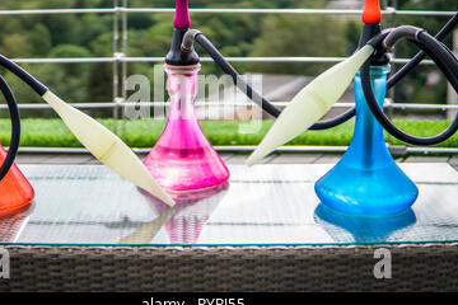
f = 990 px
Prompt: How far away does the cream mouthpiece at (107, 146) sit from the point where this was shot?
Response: It's 1.7 metres away.

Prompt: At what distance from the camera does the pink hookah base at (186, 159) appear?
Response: About 1.9 metres from the camera.

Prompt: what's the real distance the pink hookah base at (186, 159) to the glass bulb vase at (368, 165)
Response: Close to 0.3 metres.

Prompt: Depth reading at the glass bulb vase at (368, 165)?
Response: Maybe 1.8 metres.

